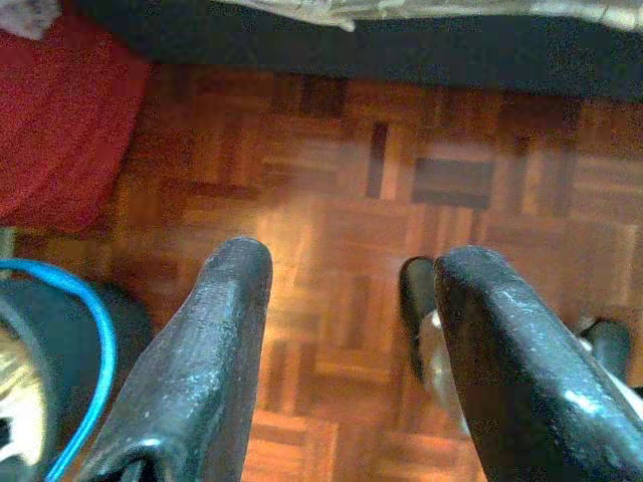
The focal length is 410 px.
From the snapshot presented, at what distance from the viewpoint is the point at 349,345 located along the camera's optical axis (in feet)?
2.243

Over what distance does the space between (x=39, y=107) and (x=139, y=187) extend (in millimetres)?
215

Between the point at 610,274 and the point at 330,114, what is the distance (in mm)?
533

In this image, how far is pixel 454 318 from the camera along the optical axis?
0.303 feet

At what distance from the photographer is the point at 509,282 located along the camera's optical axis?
7.5 cm

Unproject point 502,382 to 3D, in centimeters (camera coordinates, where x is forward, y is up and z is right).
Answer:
(6.7, -2.4, 3.0)

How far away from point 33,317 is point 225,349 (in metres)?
0.502

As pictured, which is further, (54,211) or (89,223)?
(89,223)

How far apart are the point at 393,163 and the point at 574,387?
25.49 inches

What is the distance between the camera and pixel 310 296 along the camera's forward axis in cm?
68.8

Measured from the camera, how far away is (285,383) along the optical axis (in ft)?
2.268

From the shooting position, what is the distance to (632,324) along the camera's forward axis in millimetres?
649

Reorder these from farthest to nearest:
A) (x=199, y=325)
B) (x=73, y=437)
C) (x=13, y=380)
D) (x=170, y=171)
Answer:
1. (x=170, y=171)
2. (x=13, y=380)
3. (x=73, y=437)
4. (x=199, y=325)

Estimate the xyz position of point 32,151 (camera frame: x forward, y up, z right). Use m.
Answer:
(0.526, 0.119, -0.383)

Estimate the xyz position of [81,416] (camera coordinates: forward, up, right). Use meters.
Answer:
(0.473, -0.207, -0.286)

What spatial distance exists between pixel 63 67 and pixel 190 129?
0.207m

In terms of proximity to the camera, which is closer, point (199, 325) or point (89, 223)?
point (199, 325)

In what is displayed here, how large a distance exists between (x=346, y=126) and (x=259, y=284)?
2.088 ft

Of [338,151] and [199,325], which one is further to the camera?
[338,151]

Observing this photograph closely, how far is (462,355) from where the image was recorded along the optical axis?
0.088 metres

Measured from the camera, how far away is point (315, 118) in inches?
27.08

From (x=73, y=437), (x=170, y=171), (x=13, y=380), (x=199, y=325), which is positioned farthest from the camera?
(x=170, y=171)

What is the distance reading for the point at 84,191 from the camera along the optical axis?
64.3cm
